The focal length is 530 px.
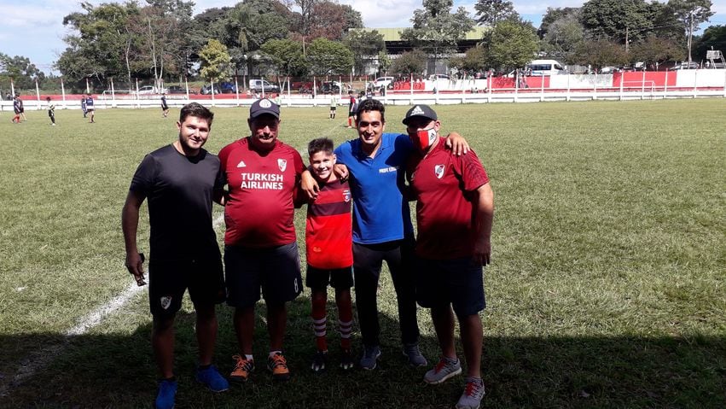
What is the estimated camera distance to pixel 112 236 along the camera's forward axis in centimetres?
689

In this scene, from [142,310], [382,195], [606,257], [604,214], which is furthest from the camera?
[604,214]

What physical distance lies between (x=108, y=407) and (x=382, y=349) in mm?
1883

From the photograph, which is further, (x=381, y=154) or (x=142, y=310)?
(x=142, y=310)

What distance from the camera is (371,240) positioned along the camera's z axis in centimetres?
350

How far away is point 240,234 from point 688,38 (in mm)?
86725

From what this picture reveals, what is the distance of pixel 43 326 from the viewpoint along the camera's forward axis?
4.37m

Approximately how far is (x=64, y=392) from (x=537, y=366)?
3181 mm

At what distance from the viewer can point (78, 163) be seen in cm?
1309

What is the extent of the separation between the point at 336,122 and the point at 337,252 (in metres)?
22.2

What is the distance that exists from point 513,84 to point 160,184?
56124 mm

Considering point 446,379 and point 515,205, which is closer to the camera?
point 446,379

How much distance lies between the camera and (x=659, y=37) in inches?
2960

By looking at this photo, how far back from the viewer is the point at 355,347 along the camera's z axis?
160 inches

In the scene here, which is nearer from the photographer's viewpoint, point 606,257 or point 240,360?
point 240,360

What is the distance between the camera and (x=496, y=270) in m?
5.48

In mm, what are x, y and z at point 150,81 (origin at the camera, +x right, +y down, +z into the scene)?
(-24142, -13962, 59688)

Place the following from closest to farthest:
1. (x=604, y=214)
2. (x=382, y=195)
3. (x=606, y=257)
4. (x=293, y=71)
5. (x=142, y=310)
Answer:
(x=382, y=195) < (x=142, y=310) < (x=606, y=257) < (x=604, y=214) < (x=293, y=71)

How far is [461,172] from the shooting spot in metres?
3.18

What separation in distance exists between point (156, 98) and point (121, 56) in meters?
19.0

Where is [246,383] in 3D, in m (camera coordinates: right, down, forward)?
(-0.79, 1.21, 3.54)

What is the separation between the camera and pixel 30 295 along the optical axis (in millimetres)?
4980

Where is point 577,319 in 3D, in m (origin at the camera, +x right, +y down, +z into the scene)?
(1.78, 0.95, 4.35)
